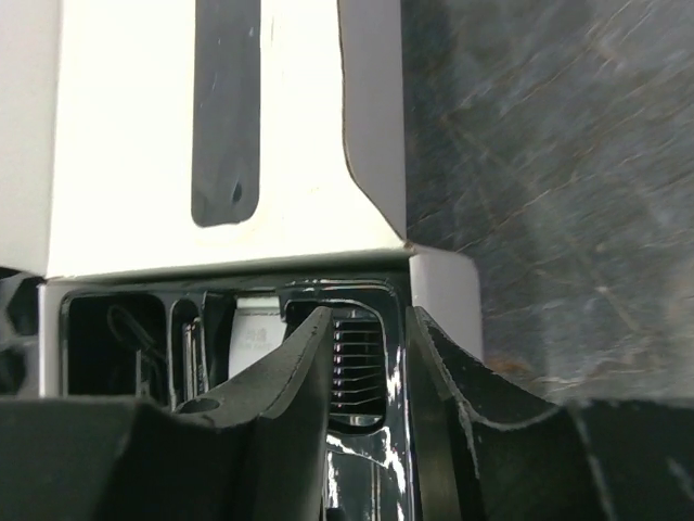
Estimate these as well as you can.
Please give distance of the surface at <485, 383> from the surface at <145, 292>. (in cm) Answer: About 23.1cm.
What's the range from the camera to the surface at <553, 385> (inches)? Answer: About 7.5in.
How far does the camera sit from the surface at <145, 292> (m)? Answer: About 0.269m.
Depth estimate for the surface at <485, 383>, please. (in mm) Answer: About 82mm.
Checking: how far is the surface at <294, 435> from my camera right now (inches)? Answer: About 2.9in.
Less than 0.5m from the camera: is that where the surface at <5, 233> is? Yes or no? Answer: Yes.
